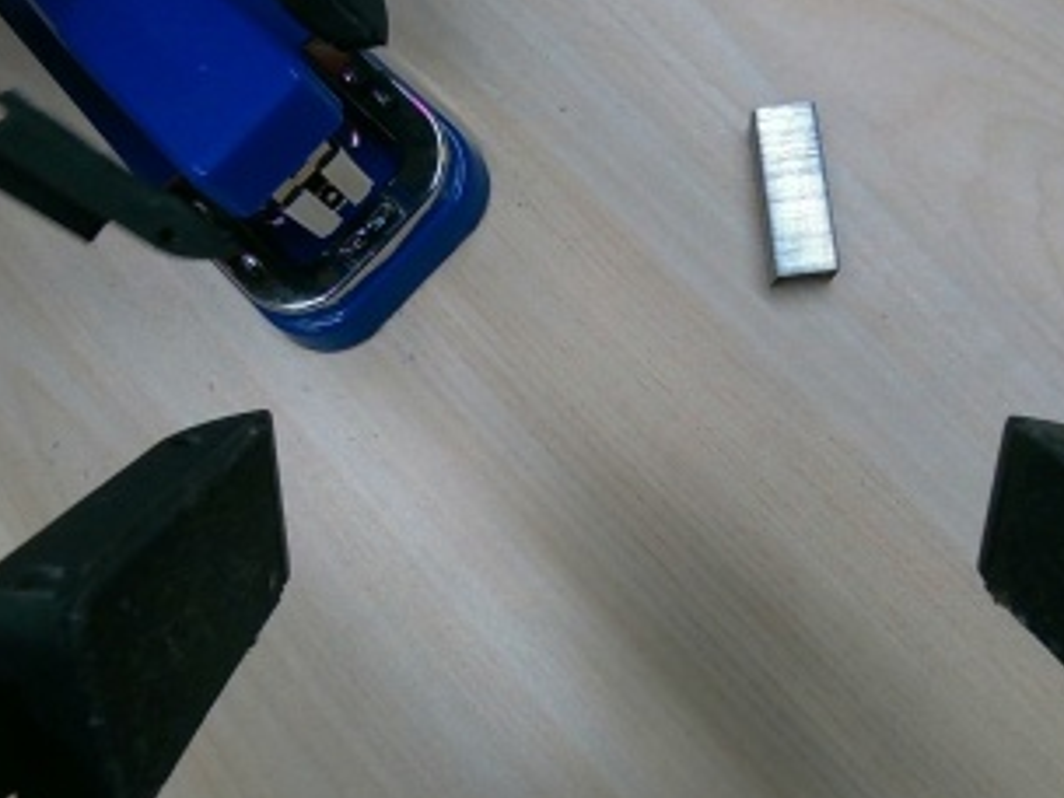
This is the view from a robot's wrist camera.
length estimate for the small silver staple strip @ (785, 124): 3.5 centimetres
camera-to-small silver staple strip @ (785, 124) distance: 15.3 centimetres
width of the small silver staple strip @ (785, 124) in scene: 1.2 centimetres
